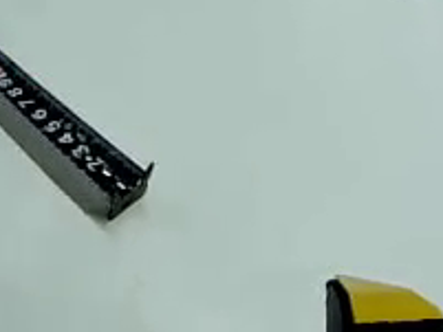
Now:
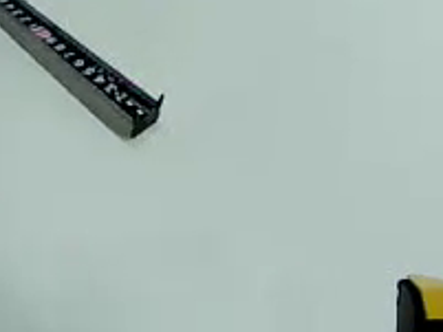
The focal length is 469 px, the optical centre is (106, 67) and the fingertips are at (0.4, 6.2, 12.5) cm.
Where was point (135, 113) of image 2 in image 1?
[114, 187]
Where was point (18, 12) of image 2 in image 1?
out of view
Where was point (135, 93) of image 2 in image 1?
[115, 159]
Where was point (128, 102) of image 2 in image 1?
[105, 171]
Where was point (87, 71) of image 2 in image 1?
[49, 126]
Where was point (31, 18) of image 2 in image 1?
out of view
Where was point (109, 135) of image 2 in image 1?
[78, 213]
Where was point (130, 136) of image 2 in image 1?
[106, 218]
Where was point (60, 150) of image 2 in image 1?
[10, 236]
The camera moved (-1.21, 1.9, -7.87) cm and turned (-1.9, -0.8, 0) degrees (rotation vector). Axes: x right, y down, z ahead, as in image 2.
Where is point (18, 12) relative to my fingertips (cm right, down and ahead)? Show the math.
In image 1: out of view, so can't triangulate
Depth ≈ 34.9 cm
Right of the camera = (x - centre x) · depth / focal length = (18 - 106) · 34.9 / 469 = -6.5 cm
Down from the camera = (y - centre y) · depth / focal length = (12 - 67) · 34.9 / 469 = -4.1 cm
Offset = (right, down, depth) - fingertips = (-6.5, -4.1, 34.9) - (0.4, 6.2, 12.5) = (-6.9, -10.3, 22.4) cm
Between the fingers? no
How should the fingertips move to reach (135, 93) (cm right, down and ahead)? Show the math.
In image 1: (115, 159)
Lens distortion: small
With the camera's turn undone = (115, 159) rotated by (1.9, 0.8, 0) degrees = (121, 143)
Parallax in y = 143 - 93 = 50 px
Pixels from centre = 143 - 67 = 76 px
Depth = (focal length · move down - pixels from centre · move ahead) / parallax = (469 · 1.9 - 76 · (-7.87)) / 50 = (891.1 - (-598.12)) / 50 = 1489.22 / 50 = 29.8 cm
Right of the camera = (x - centre x) · depth / focal length = (135 - 106) · 29.8 / 469 = 1.8 cm
Down from the camera = (y - centre y) · depth / focal length = (93 - 67) · 29.8 / 469 = 1.7 cm
Offset = (right, down, depth) - fingertips = (1.8, 1.7, 29.8) - (0.4, 6.2, 12.5) = (1.4, -4.5, 17.3) cm
Between the fingers? no
